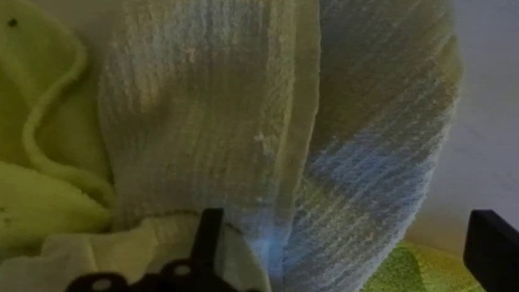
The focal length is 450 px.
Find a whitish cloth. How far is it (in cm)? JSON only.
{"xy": [217, 138], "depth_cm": 17.4}
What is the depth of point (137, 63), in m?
0.182
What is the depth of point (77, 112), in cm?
21.5
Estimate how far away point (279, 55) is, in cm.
16.9
